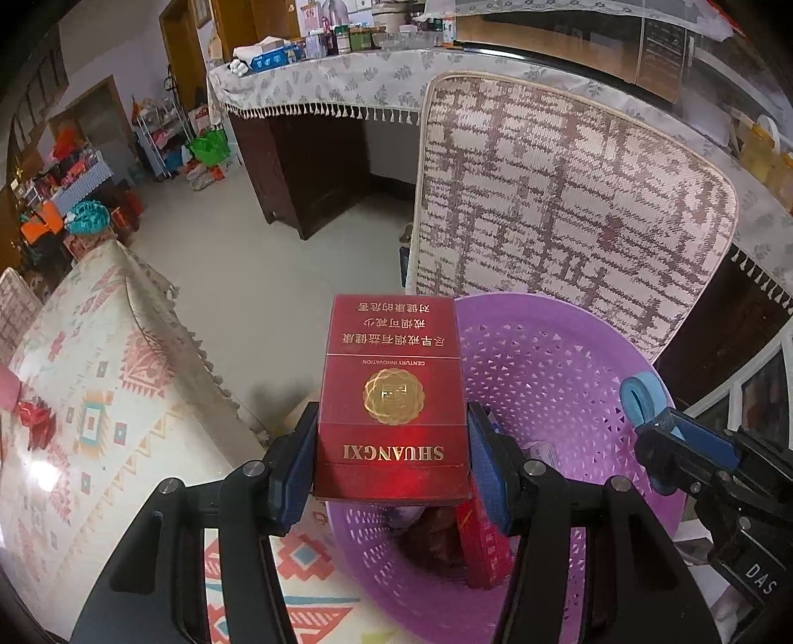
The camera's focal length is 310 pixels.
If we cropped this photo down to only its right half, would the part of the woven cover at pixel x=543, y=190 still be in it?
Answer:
yes
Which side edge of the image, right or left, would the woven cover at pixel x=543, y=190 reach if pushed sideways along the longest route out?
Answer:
left
